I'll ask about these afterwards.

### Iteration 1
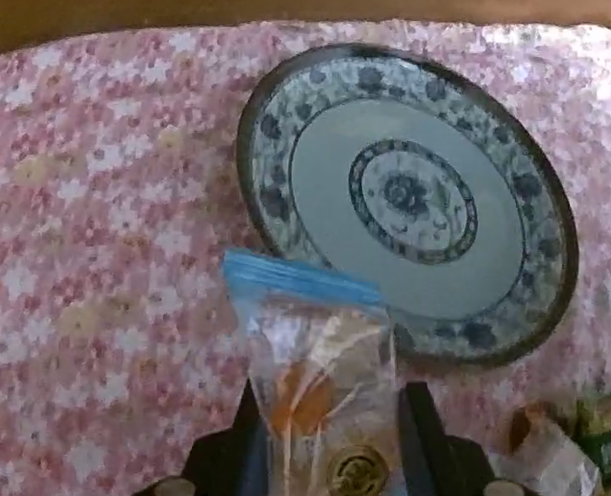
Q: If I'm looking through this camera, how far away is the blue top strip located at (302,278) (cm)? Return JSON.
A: {"answer_cm": 12.6}
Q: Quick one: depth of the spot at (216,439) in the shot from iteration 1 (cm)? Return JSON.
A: {"answer_cm": 9.4}
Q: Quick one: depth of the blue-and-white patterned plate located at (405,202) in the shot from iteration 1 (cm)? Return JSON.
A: {"answer_cm": 23.7}

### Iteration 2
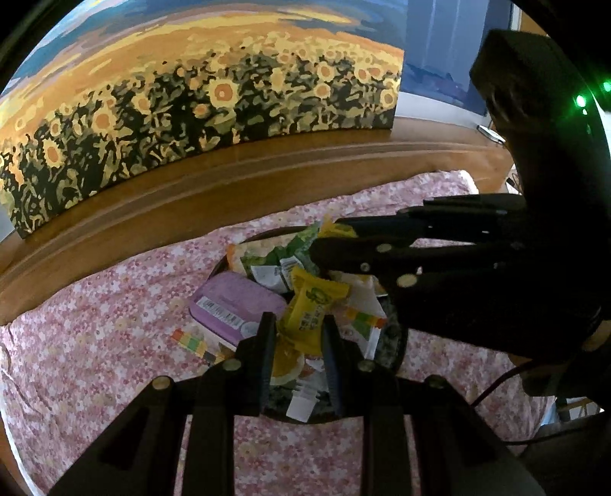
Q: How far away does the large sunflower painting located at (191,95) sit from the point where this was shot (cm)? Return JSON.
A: {"answer_cm": 15.0}
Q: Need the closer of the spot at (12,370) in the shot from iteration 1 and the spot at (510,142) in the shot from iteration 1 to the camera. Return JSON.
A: {"answer": "spot at (12,370) in the shot from iteration 1"}
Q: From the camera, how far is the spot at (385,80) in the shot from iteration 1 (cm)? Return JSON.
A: {"answer_cm": 26.8}
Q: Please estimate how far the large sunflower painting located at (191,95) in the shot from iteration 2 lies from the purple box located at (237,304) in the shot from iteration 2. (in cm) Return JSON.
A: {"answer_cm": 17.8}
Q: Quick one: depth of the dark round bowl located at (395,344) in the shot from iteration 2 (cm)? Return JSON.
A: {"answer_cm": 17.6}
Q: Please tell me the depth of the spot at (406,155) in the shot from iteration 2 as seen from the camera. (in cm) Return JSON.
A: {"answer_cm": 25.5}
